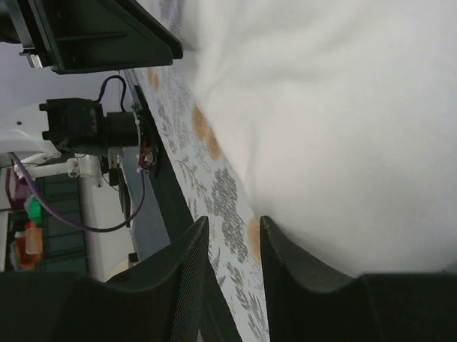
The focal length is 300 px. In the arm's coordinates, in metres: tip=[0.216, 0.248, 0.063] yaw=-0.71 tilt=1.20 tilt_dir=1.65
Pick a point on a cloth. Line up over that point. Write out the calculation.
Cloth: pixel (356, 127)
Going straight down, the gripper lands at: (298, 211)
Offset right in the picture ≈ 0.040 m
Offset up in the picture ≈ 0.046 m
Picture right, in the arm's axes = (cos(yaw), sin(yaw)) = (cos(-0.71), sin(-0.71)) = (0.758, -0.652)
Picture up, in the arm's axes = (-sin(yaw), cos(yaw)) = (0.652, 0.758)
Move = offset right × picture right + offset up × picture up = 0.040 × (0.758, -0.652) + 0.046 × (0.652, 0.758) = (0.060, 0.009) m
Target = tip + move = (0.216, 0.248) + (0.060, 0.009) = (0.276, 0.257) m
Distance to move = √(0.060² + 0.009²) = 0.061 m
Lined up before the move (within 0.02 m)? 0.061 ≥ 0.02, so no
